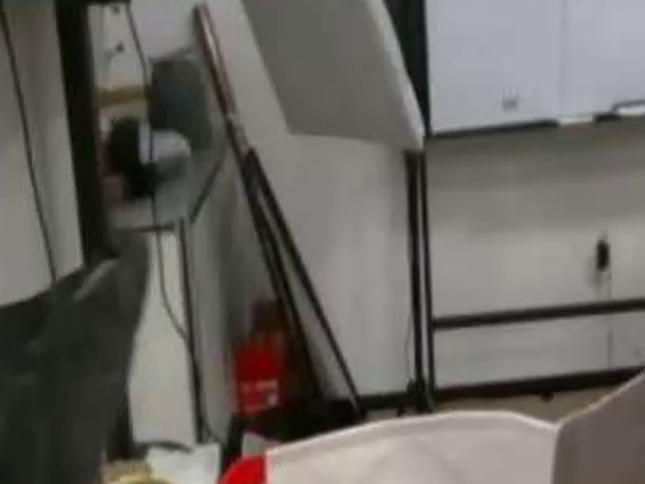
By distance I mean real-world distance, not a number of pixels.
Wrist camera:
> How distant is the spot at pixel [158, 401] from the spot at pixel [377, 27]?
My estimate is 79.1 cm.
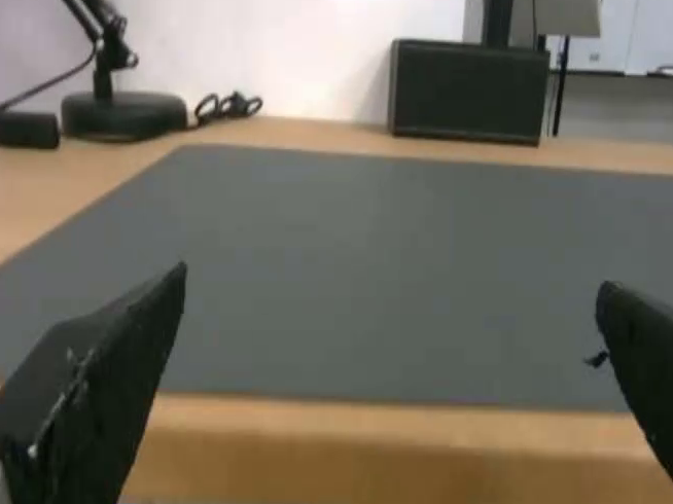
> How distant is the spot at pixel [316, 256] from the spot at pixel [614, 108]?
My estimate is 293.9 cm.
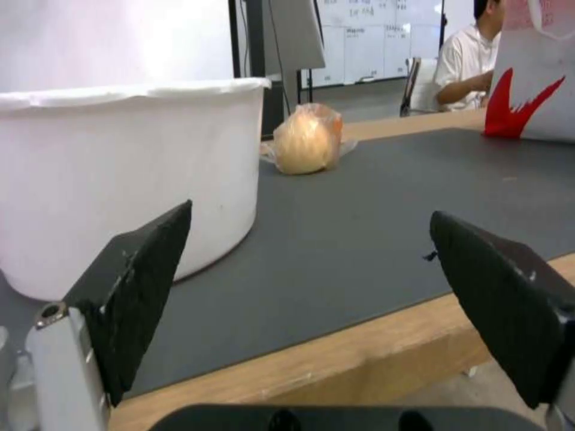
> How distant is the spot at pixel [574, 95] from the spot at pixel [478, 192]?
My estimate is 25.1 cm.
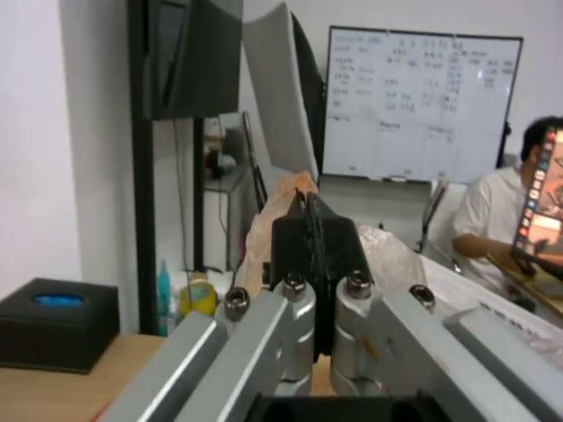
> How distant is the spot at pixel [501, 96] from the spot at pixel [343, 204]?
My estimate is 147.9 cm.
